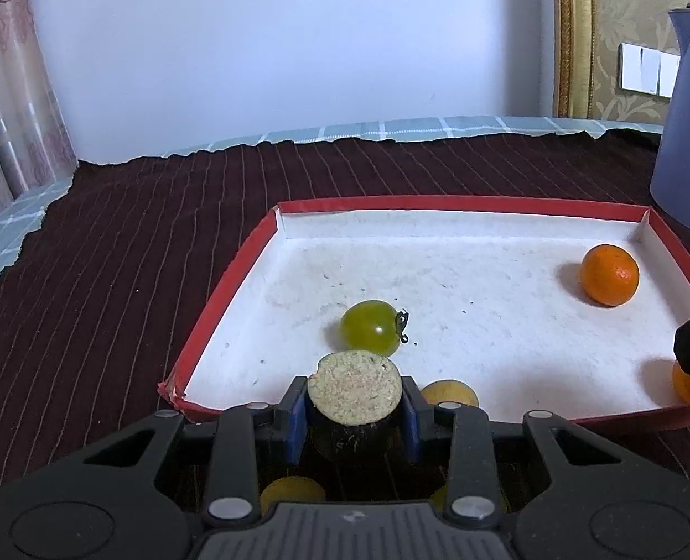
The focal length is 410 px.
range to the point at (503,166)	0.416 m
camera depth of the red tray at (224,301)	0.248 m
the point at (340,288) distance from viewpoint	0.284 m
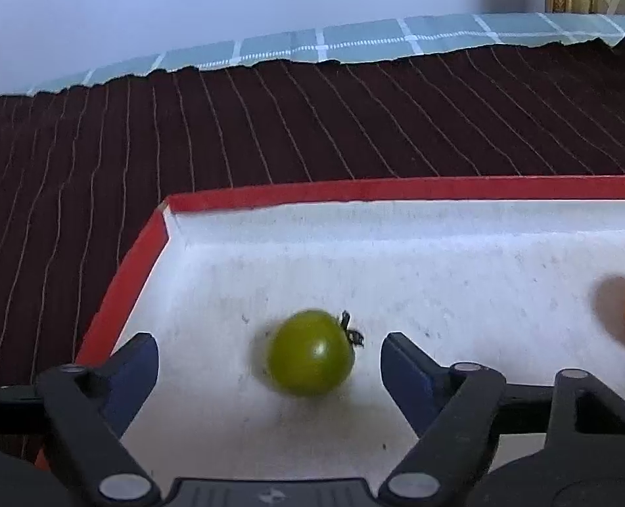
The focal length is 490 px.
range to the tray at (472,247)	0.238 m
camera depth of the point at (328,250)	0.249 m
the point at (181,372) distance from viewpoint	0.207 m
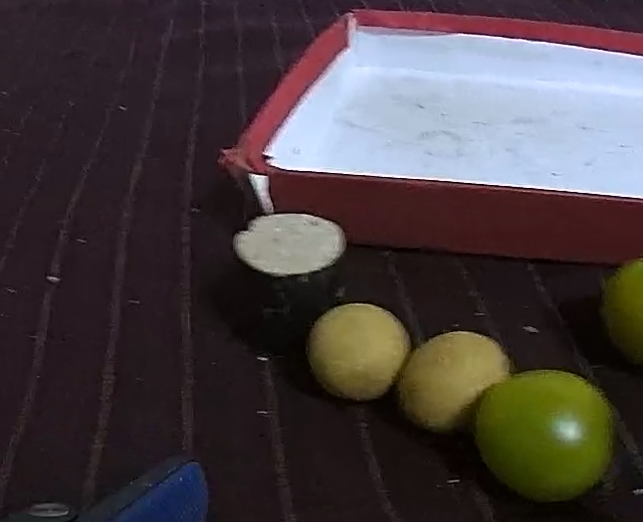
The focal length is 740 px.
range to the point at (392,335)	0.204 m
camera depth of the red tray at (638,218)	0.234 m
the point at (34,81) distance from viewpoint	0.439 m
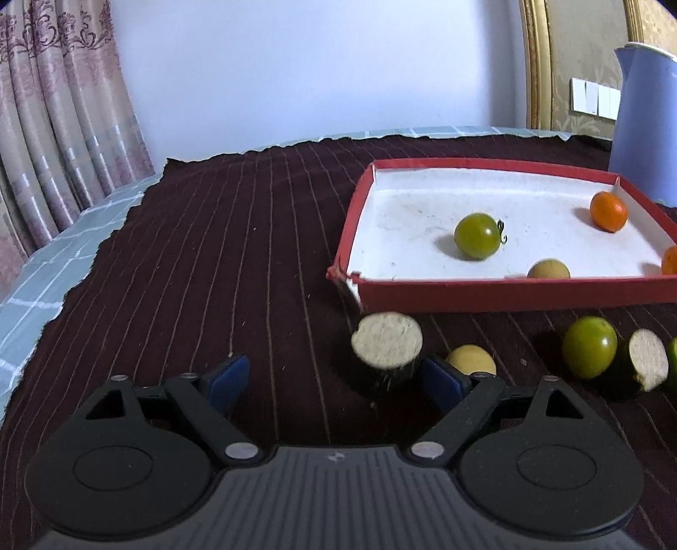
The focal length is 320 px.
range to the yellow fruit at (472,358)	0.131 m
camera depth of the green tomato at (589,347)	0.115 m
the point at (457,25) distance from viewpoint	0.561 m
